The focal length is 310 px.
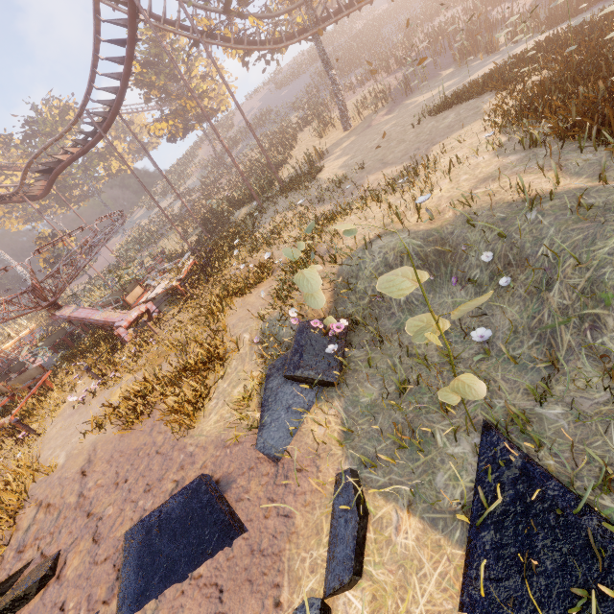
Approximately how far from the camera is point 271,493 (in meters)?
3.74

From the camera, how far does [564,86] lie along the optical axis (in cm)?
635

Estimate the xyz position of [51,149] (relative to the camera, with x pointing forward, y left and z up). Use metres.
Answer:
(44.66, 37.19, 22.96)

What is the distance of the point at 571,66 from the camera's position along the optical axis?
7.05 metres

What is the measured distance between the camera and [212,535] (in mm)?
3654

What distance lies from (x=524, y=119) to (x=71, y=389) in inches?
550

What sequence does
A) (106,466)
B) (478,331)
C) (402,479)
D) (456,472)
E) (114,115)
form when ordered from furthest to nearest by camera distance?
(114,115), (106,466), (478,331), (402,479), (456,472)

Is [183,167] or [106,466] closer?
[106,466]

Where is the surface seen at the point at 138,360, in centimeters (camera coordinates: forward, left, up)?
(917, 503, -159)

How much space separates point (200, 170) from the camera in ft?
174

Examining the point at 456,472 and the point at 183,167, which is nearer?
the point at 456,472

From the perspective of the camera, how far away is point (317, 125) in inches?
1139

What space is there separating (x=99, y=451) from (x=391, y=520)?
244 inches

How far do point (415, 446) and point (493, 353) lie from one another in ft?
4.93

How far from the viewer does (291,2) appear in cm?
2469

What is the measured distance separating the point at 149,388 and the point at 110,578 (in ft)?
11.8

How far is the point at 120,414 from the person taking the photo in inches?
258

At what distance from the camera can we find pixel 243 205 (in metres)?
21.6

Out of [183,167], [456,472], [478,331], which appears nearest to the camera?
[456,472]

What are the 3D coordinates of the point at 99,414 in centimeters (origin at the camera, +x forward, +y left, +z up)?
(741, 501, -260)

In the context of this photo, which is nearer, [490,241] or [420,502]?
[420,502]

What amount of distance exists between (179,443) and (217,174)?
43383mm

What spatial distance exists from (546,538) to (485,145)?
727cm
